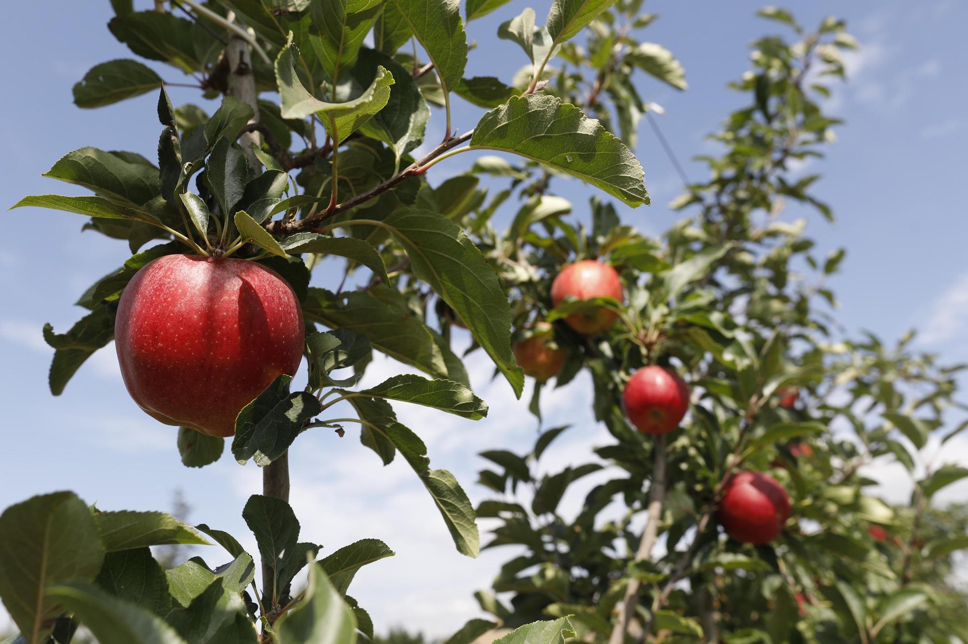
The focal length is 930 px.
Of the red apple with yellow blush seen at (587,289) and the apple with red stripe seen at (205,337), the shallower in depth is the apple with red stripe.
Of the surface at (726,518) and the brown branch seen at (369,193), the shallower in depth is the brown branch seen at (369,193).
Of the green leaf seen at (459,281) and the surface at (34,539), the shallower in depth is the surface at (34,539).
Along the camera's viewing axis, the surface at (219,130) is 41.4 centimetres out.
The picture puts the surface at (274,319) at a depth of 38.9 centimetres.
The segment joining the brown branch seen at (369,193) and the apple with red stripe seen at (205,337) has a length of 10.2 centimetres.
